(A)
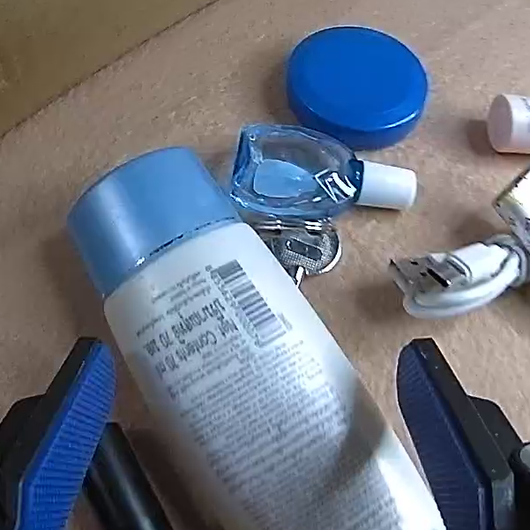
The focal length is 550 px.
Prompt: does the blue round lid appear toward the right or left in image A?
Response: right

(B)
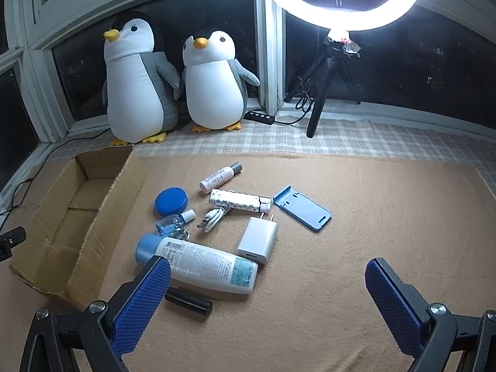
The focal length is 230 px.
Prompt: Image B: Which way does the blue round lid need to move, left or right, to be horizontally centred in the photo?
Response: right

